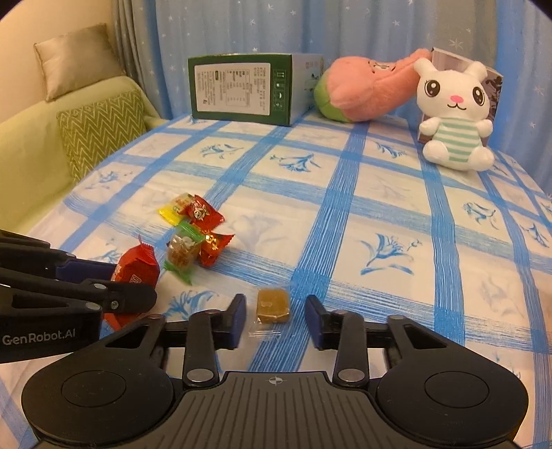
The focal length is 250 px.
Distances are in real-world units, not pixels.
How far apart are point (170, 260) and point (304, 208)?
0.13 m

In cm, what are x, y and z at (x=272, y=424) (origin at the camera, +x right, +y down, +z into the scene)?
(-0.1, 3.7, 4.2)

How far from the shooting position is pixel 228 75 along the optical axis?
0.38 metres

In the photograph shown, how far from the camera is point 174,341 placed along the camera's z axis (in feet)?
0.28

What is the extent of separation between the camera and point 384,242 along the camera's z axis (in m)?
0.21

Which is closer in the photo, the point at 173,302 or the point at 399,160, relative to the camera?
the point at 173,302

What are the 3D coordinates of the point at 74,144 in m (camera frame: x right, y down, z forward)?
(-0.802, -0.380, 0.752)

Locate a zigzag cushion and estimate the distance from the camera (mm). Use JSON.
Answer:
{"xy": [99, 131], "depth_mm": 804}

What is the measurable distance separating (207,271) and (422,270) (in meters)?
0.17

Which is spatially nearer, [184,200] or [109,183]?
[184,200]

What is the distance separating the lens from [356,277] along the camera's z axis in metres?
0.19

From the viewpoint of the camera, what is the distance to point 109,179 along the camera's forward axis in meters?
0.30

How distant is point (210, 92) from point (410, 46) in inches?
20.80

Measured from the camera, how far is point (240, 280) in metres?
0.19

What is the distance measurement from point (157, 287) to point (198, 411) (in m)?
0.15

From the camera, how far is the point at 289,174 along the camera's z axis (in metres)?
0.29

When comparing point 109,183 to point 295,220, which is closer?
point 295,220

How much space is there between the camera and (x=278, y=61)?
33.5 centimetres
